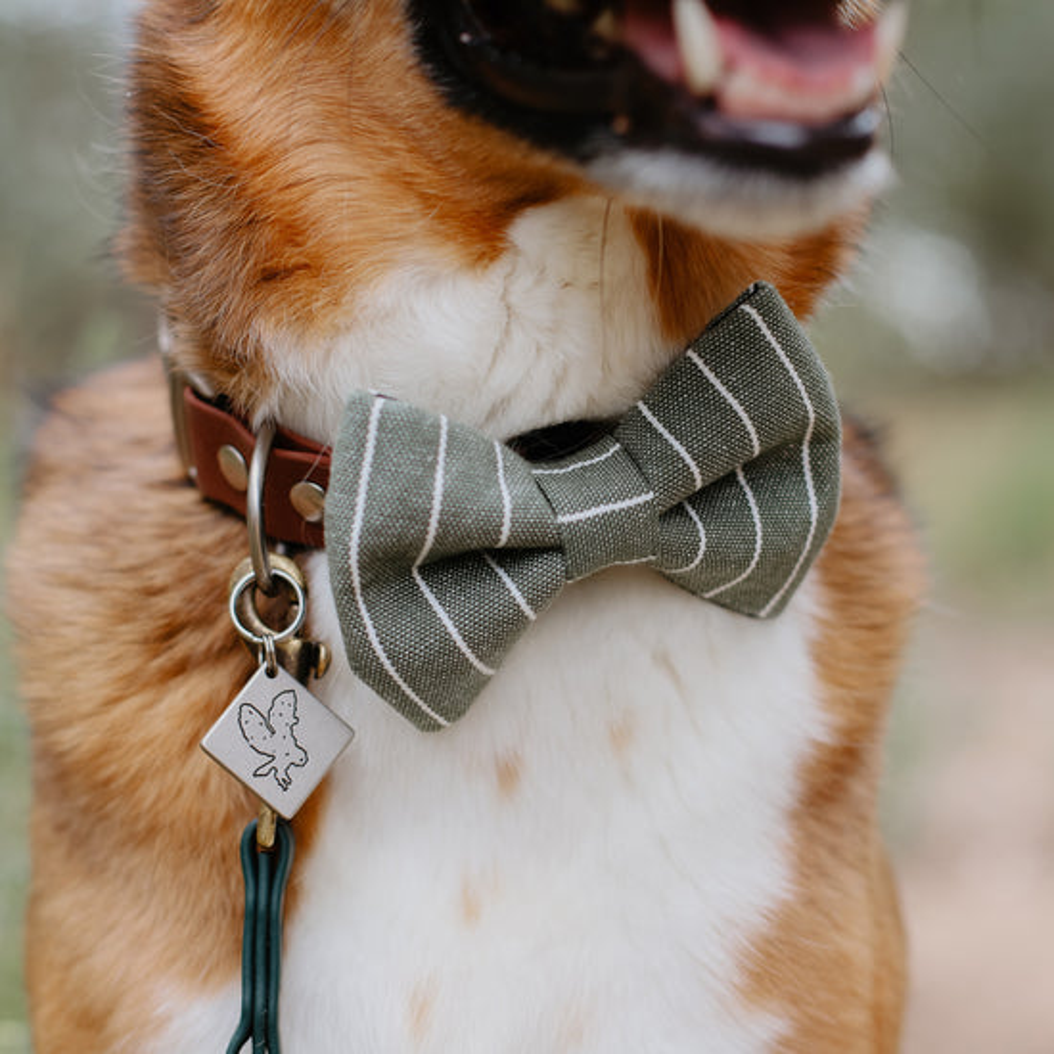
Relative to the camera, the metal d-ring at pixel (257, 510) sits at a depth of 16 inches.
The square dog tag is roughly 1 inch across.
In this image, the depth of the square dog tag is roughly 16 inches.
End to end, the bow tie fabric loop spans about 4 inches.
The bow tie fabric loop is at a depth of 16 inches.
